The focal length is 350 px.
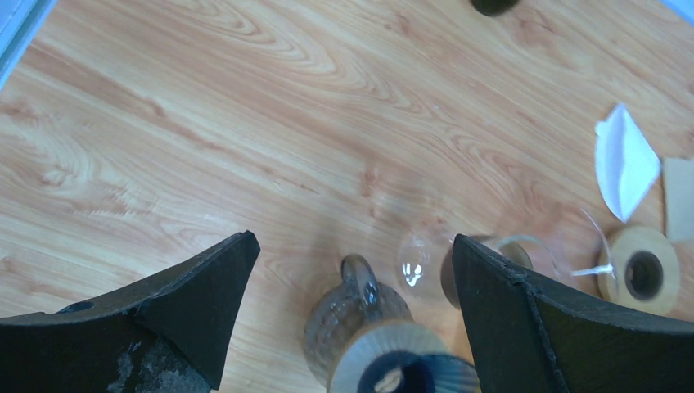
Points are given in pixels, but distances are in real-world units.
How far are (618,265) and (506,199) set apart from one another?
157 mm

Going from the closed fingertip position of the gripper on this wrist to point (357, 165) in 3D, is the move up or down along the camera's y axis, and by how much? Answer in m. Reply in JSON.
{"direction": "up", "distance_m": 0.053}

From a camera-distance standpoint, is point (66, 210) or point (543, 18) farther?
point (543, 18)

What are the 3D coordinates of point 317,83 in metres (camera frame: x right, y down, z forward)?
(-0.036, -0.119, 0.363)

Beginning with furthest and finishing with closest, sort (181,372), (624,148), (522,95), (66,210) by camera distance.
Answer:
1. (624,148)
2. (522,95)
3. (66,210)
4. (181,372)

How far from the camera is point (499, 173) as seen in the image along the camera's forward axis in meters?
0.41

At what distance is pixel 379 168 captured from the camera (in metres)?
0.37

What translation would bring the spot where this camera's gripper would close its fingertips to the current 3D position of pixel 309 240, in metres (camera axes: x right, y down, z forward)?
(-0.042, 0.023, 0.202)

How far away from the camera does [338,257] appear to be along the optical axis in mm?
358

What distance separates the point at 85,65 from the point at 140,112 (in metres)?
0.06

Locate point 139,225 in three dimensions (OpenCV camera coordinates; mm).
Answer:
(-191, 23, 314)

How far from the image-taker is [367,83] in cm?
37.6

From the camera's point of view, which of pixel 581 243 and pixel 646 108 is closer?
pixel 581 243

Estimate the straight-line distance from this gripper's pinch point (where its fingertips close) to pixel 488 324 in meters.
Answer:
0.06

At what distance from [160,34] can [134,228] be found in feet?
0.59

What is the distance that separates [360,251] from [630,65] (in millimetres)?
449

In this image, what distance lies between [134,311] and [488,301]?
0.10m

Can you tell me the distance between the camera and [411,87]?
1.276ft

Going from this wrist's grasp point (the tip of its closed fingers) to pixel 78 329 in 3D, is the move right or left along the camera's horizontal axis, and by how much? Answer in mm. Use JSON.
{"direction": "left", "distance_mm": 43}

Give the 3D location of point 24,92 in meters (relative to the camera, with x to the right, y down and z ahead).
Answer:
(-0.280, -0.091, 0.298)

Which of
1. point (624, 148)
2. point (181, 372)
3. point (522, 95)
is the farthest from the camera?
point (624, 148)

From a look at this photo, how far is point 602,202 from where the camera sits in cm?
44.7

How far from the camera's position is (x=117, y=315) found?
0.07m

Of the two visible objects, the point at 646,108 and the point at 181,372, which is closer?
the point at 181,372

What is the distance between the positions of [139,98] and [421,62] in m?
0.29

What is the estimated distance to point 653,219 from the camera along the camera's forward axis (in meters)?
0.47

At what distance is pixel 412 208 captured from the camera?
381 mm
